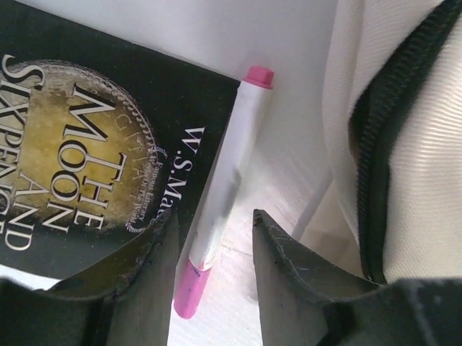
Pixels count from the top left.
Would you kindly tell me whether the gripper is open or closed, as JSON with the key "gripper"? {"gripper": "open"}
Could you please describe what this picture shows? A close-up from a gripper's camera shows a white pen with pink ends lying beside a dark book on a pale surface, with a cream cloth item with black trim on the right.
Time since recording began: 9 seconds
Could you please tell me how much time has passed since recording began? 9 seconds have passed since recording began.
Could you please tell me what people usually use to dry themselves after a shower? People usually use a towel to dry themselves after a shower.
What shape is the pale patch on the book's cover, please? It is rounded, like a circle or an oval.
